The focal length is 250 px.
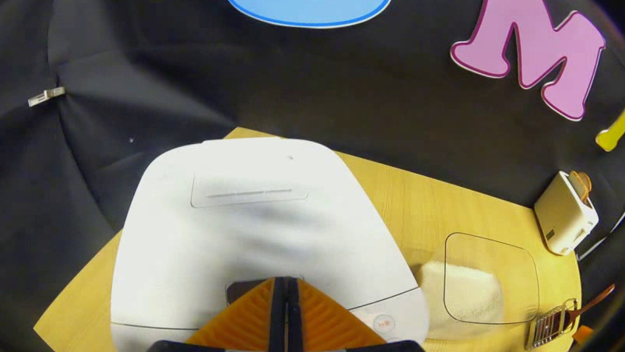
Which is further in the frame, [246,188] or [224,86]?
[224,86]

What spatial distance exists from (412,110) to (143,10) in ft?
2.001

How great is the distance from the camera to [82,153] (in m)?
0.465

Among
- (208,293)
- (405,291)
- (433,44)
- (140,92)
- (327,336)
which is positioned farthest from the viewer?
(140,92)

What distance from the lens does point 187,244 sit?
16.3 cm

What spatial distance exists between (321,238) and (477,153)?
473 millimetres

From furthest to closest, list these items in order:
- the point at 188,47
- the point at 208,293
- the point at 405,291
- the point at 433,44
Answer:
the point at 188,47 > the point at 433,44 > the point at 405,291 > the point at 208,293

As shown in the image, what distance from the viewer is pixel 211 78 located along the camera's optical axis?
478 mm

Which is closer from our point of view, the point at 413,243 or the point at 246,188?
the point at 246,188

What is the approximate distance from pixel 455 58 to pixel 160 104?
2.161ft

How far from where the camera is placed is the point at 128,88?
46.4cm

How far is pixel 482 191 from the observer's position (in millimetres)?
563

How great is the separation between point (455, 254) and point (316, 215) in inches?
11.31

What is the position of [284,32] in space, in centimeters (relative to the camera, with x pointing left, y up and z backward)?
(4.1, 28.1, -36.4)

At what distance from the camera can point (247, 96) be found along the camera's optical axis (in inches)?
20.09

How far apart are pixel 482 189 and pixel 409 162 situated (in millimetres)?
240

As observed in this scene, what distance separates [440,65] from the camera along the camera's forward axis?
1.137ft

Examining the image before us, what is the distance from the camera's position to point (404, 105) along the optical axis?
43.6 centimetres

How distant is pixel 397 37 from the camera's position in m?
0.330

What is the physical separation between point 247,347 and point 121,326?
0.104 meters

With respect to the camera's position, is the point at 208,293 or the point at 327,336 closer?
the point at 327,336

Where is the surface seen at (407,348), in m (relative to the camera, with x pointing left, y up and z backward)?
(-0.037, -0.070, -0.065)

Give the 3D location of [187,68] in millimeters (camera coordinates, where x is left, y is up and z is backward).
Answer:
(269, 275, -457)
